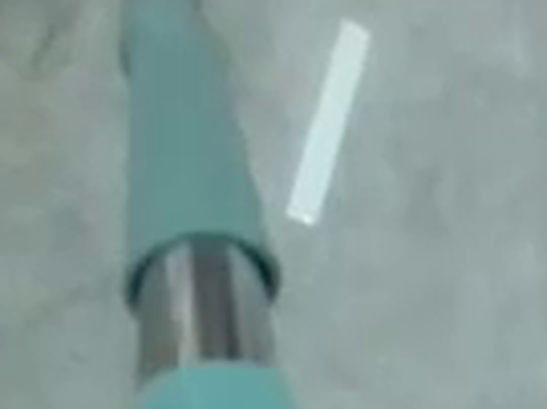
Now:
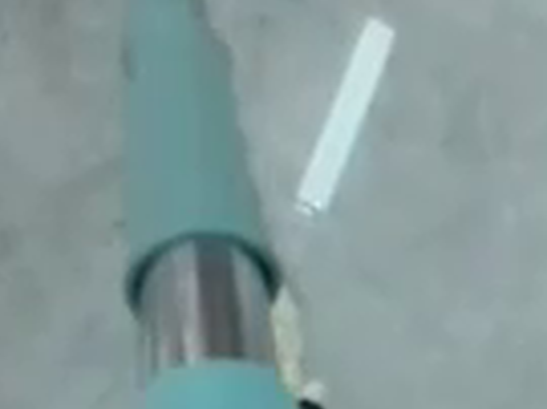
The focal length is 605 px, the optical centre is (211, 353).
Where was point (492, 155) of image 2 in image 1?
[457, 224]
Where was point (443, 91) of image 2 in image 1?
[400, 166]
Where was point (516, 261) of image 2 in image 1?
[491, 326]
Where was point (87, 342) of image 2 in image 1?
out of view
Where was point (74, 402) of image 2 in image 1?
out of view
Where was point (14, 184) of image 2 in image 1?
out of view
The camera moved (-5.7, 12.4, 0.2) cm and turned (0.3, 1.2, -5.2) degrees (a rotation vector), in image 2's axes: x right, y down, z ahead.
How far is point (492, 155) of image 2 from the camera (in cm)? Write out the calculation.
Match in image 1: (457, 224)
Lens distortion: too large to triangulate
Estimated depth: about 71.7 cm
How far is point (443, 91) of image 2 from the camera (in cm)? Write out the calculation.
Match in image 1: (400, 166)
Lens distortion: too large to triangulate
Estimated depth: about 68.0 cm
